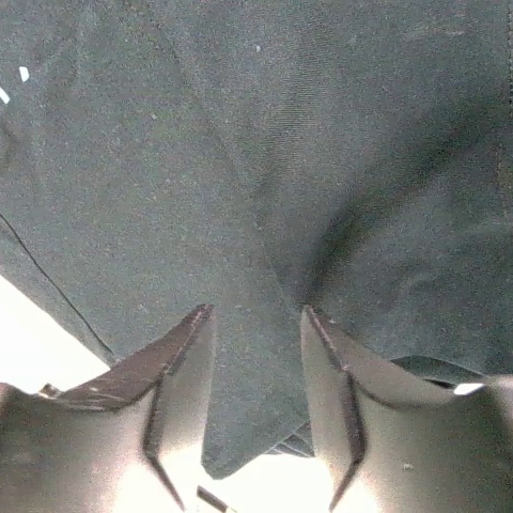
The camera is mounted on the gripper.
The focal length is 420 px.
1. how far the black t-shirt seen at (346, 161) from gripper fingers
6.2 centimetres.
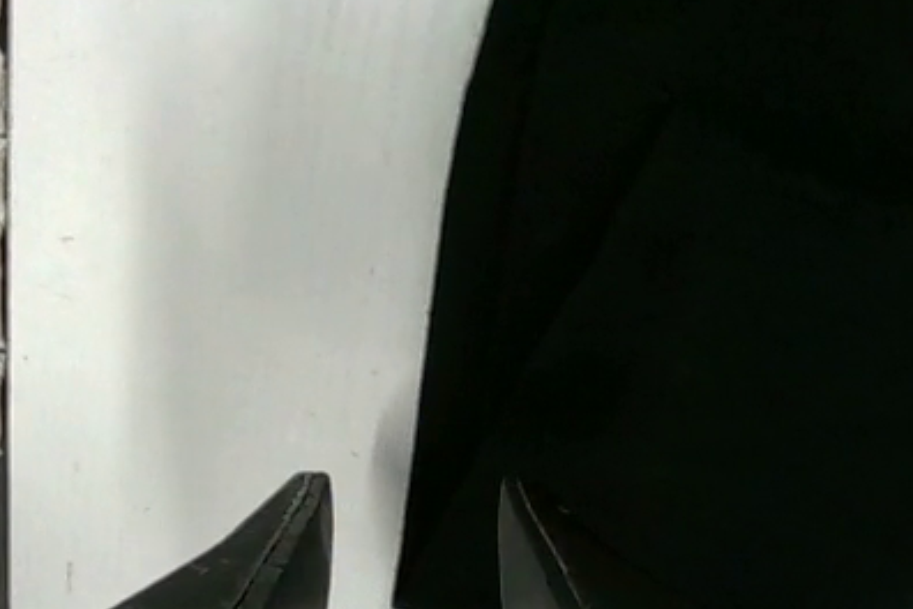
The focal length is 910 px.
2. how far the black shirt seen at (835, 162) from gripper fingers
8.2 centimetres.
